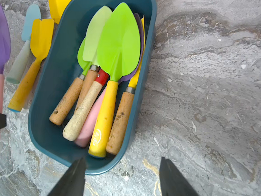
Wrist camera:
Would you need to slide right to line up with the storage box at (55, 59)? No
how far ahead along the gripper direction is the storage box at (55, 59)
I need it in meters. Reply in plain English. Around 0.183 m to go.
